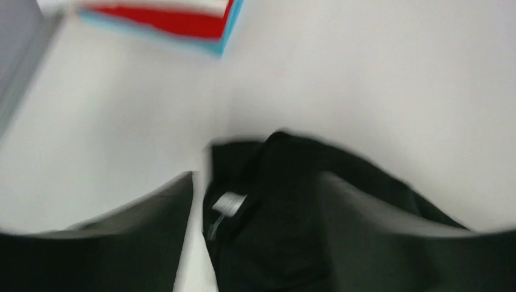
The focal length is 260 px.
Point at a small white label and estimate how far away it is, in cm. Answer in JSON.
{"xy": [230, 202], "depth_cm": 26.3}
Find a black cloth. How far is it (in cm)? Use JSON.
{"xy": [268, 244], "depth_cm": 25.9}
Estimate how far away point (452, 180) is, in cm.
32.8
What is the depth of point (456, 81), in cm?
35.6
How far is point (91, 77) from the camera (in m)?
0.331
